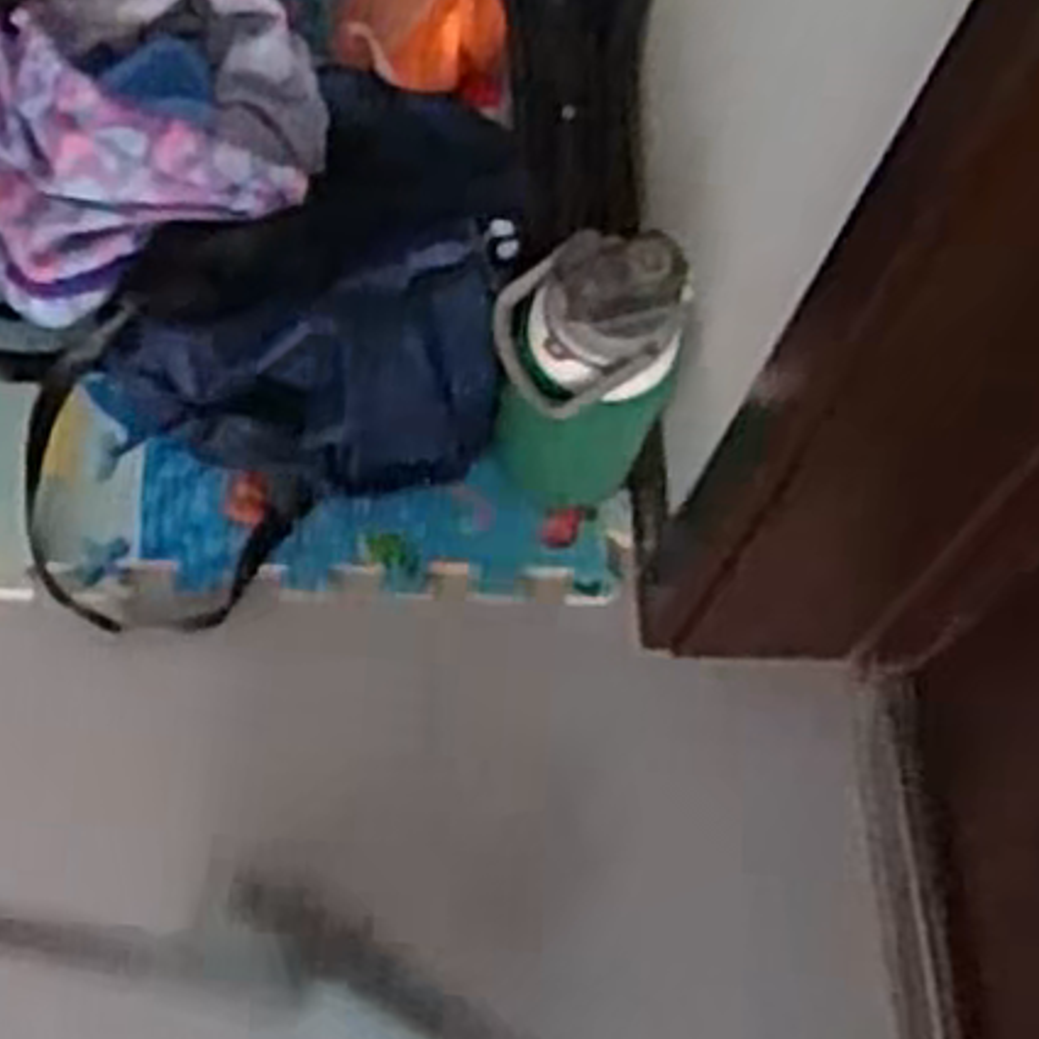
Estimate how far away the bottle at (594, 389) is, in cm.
120.6
